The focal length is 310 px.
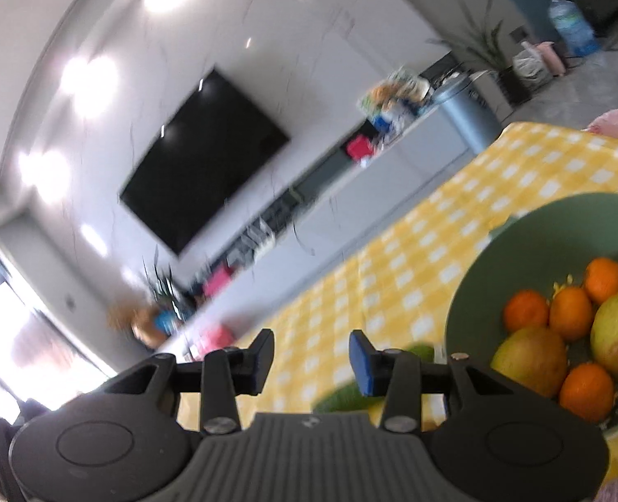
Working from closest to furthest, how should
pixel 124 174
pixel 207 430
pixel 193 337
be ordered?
1. pixel 207 430
2. pixel 124 174
3. pixel 193 337

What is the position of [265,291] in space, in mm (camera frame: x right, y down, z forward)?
(-288, 271, 2037)

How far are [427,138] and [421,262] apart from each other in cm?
136.9

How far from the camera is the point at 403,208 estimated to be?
170.4 centimetres

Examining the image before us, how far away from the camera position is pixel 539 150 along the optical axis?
383mm

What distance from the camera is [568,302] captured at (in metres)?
0.17

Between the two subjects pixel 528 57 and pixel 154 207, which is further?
pixel 154 207

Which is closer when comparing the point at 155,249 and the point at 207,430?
the point at 207,430

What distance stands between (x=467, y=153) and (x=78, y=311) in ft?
10.99

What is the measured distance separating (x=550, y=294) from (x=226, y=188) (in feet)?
6.36

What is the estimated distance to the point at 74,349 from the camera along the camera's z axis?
2.19m

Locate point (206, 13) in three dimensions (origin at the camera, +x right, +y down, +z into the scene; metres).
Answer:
(-0.674, -1.573, 1.504)

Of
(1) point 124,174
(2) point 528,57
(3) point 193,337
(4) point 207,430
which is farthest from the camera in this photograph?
(3) point 193,337

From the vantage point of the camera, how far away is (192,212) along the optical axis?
6.647 ft

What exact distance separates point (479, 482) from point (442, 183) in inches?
67.91

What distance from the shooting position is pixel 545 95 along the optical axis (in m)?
1.25

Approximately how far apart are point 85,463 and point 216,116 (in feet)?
6.52

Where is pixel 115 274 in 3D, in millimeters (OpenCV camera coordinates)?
(-1729, 194, 2360)

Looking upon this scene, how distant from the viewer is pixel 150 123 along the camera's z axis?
1820 millimetres

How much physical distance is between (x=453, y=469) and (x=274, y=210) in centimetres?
206.6

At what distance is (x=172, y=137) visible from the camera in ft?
5.91

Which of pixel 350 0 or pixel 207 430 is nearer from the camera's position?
pixel 207 430

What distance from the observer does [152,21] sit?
1500mm
